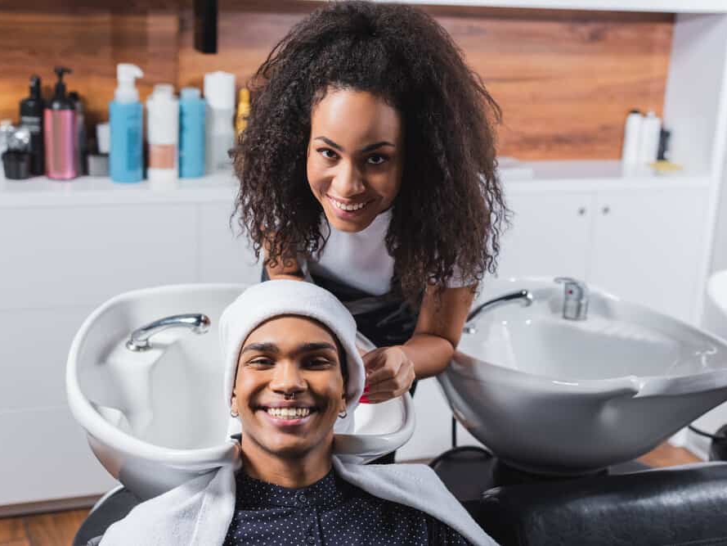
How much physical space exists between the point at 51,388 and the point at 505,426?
4.39ft

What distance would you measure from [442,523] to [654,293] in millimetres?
1881

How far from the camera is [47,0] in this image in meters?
2.30

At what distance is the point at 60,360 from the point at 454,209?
54.1 inches

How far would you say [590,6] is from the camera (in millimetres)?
2565

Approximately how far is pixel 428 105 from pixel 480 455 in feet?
2.41

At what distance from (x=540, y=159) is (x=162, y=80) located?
1.20m

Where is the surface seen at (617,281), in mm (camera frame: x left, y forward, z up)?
(-771, 2801, -25)

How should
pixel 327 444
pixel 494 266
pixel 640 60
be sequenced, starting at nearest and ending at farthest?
pixel 327 444, pixel 494 266, pixel 640 60

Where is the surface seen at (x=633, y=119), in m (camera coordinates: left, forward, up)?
(-0.86, 2.93, 0.49)

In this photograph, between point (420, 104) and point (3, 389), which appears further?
point (3, 389)

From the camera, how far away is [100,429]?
1.12m

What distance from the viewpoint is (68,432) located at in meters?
2.35

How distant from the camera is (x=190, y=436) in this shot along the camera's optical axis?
147 centimetres

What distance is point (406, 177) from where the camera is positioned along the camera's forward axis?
50.2 inches

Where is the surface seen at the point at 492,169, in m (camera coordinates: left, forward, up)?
(-0.19, 1.37, 0.15)

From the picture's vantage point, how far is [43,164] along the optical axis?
2.33 meters

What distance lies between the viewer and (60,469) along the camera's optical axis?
2376 mm

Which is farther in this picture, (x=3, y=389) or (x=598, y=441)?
(x=3, y=389)

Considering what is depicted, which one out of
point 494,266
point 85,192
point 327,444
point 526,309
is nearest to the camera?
point 327,444

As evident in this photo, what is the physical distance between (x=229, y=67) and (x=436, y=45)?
1.39 meters

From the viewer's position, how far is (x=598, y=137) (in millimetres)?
2979
